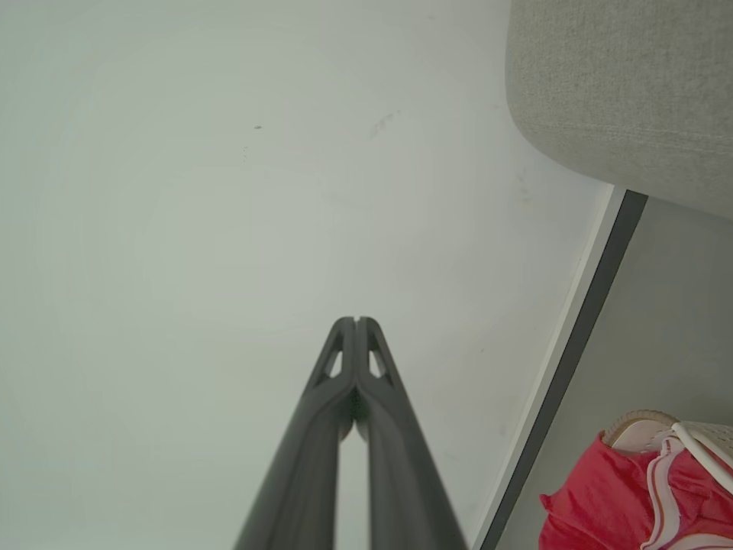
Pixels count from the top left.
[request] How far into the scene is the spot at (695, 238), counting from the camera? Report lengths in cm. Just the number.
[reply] 51.1
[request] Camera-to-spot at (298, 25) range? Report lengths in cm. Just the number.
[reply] 47.0
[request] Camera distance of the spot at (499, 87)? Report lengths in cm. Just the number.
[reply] 51.8
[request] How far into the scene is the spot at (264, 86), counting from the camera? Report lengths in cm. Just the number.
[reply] 49.2
